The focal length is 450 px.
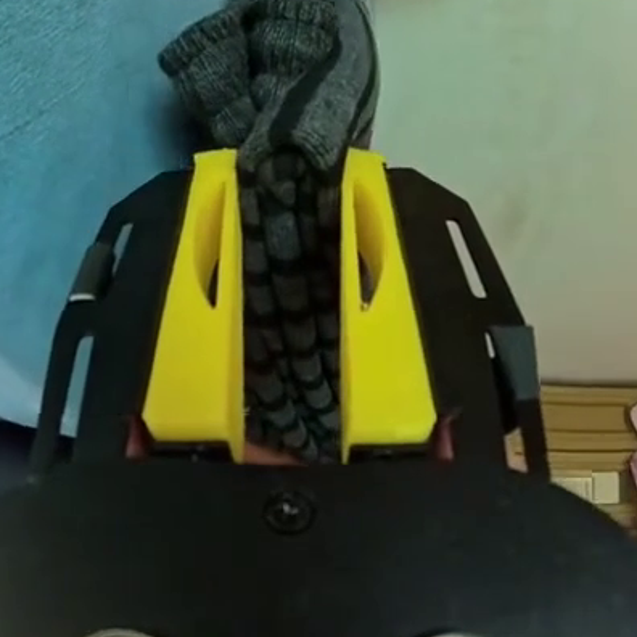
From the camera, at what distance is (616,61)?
1291 millimetres

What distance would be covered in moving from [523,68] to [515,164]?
1.510 ft

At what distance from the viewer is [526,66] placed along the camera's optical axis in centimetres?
139.3

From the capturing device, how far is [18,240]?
0.217 metres

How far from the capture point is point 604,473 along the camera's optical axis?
301.2 centimetres

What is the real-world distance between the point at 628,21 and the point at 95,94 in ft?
5.820

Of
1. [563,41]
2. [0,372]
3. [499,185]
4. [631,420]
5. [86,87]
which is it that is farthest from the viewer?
[631,420]

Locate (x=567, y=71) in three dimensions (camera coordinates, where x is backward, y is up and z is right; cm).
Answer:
(-137.3, 84.3, 95.9)

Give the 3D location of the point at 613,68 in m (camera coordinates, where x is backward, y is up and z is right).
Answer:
(-1.314, 0.835, 1.142)

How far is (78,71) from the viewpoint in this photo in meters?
0.204

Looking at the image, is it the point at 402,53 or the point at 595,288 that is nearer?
the point at 402,53

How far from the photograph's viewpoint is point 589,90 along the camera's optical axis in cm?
141.8

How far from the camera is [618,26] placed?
117.6 cm

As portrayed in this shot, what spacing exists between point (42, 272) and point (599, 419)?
12.530ft

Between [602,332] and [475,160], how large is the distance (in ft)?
5.597

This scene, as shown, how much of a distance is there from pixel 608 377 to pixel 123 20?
12.735 feet

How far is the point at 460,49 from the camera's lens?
1390 millimetres

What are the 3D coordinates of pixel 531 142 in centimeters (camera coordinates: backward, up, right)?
(-166.9, 67.3, 90.3)

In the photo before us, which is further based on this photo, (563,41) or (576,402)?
(576,402)

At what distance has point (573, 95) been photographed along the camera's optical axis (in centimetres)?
144.8

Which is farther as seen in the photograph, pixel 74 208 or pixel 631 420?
pixel 631 420

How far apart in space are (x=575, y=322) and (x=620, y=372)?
93.3 cm

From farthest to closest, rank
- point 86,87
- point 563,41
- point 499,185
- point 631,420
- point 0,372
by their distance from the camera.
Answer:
point 631,420 > point 499,185 > point 563,41 > point 0,372 > point 86,87
